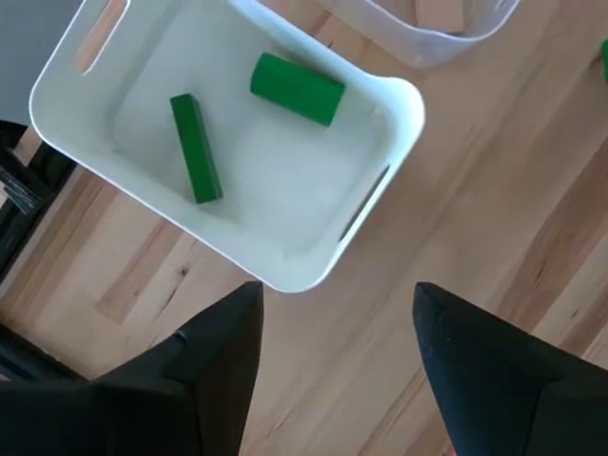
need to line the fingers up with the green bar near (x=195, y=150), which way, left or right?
Left.
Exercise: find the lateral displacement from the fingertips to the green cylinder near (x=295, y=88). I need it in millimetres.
19mm to the left.
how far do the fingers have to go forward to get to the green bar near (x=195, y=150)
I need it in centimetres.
18.8cm.
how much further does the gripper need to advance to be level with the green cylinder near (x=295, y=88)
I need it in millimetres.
200mm.
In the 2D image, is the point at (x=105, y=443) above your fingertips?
No.
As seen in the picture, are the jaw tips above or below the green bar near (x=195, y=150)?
Below.
